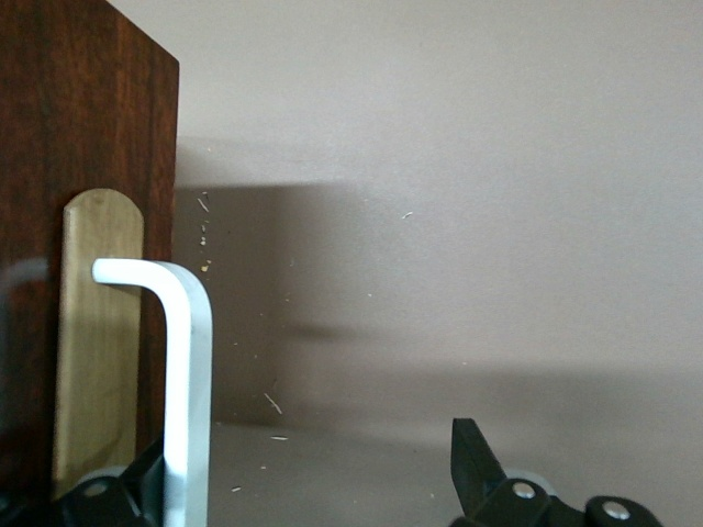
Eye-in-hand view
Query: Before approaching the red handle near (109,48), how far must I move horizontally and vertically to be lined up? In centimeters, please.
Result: Not found.
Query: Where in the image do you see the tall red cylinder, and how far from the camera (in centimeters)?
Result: Tall red cylinder not visible.
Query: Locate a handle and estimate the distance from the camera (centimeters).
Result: (186,384), 11.9 centimetres
